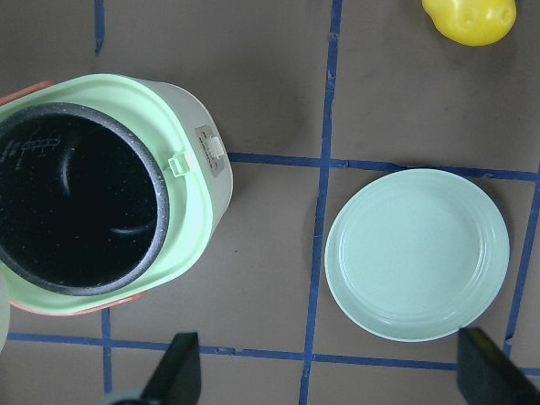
Q: What's the lateral misalignment of the yellow pepper relative to the jaws in cm?
A: 14.8 centimetres right
Q: Depth estimate for the yellow pepper, please. Use cm.
A: 38.9 centimetres
